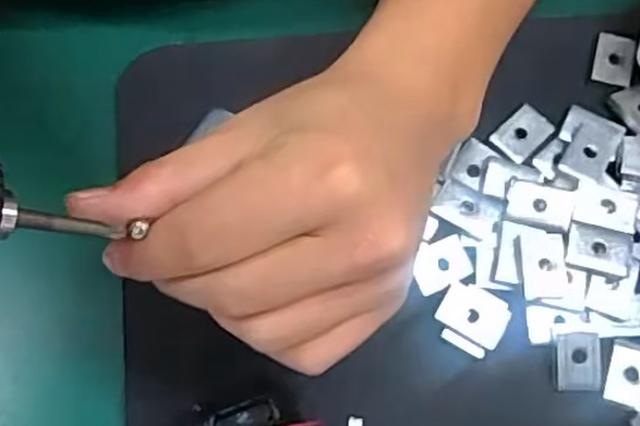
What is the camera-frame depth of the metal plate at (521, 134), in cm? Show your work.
Edge pixels: (502, 155), (542, 115)
Physical span across the line of sight ≈ 2.7 cm
Span in pixels = √((542 − 502)² + (155 − 115)²) = 57 px
Focal length ≈ 700 px
Distance from the camera = focal length × physical span ÷ span in pixels = 700 × 2.7 ÷ 57 = 33.2 cm
